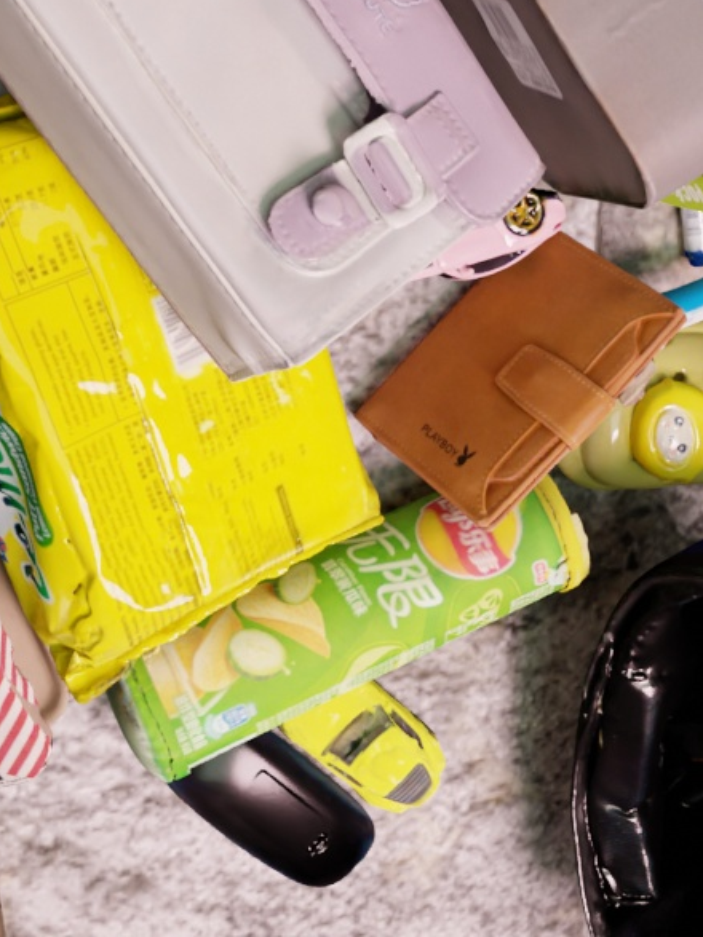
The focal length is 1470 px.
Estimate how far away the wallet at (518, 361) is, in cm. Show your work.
Edges: (623, 269), (426, 483)
True size across the line of sight ≈ 13.2 cm
Size in pixels = sqrt((623 - 426)^2 + (483 - 269)^2) = 291 px
Depth = focal length * true size / size in pixels = 1470 * 13.2 / 291 = 66.7 cm
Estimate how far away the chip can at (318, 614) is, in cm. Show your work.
Edges: (120, 729), (570, 510)
True size across the line of sight ≈ 23.0 cm
Size in pixels = sqrt((570 - 120)^2 + (729 - 510)^2) = 500 px
Depth = focal length * true size / size in pixels = 1470 * 23.0 / 500 = 67.6 cm
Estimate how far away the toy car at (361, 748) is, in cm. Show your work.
Edges: (321, 703), (433, 794)
True size across the line of sight ≈ 7.0 cm
Size in pixels = sqrt((433 - 321)^2 + (794 - 703)^2) = 144 px
Depth = focal length * true size / size in pixels = 1470 * 7.0 / 144 = 71.5 cm
